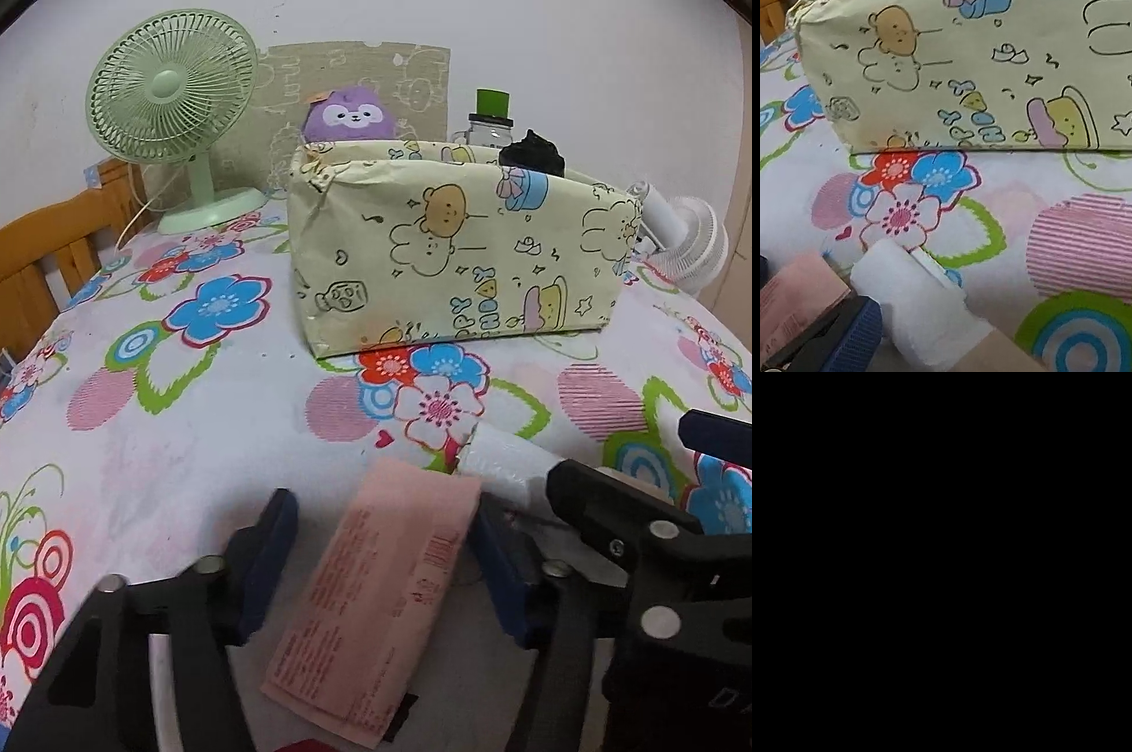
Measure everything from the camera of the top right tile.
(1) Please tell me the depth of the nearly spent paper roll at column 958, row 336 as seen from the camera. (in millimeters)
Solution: Its depth is about 116 millimeters.
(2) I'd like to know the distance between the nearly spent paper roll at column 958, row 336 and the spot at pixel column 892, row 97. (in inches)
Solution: Approximately 5 inches.
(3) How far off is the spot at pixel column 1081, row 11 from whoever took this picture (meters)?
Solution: The camera is 0.13 meters from the spot at pixel column 1081, row 11.
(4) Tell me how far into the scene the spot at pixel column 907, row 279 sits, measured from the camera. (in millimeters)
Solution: About 135 millimeters.
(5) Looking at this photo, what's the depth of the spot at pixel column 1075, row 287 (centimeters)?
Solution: Looks like 14 centimeters.
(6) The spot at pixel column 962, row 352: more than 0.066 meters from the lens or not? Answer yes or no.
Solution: Yes
